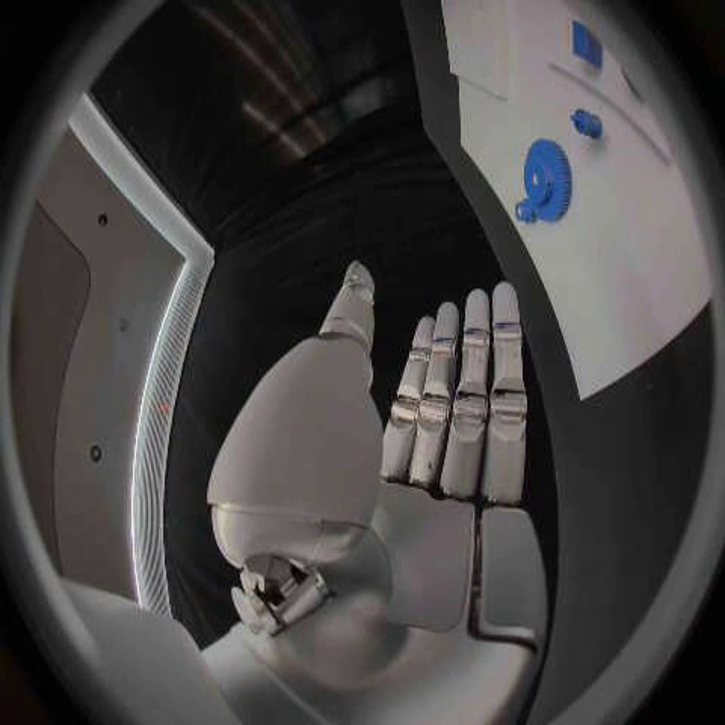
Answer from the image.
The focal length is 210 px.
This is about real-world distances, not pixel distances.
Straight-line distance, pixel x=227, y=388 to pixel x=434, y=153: 150.4cm.
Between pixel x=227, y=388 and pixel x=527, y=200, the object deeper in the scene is pixel x=227, y=388.
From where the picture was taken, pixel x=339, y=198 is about 99.5cm away.
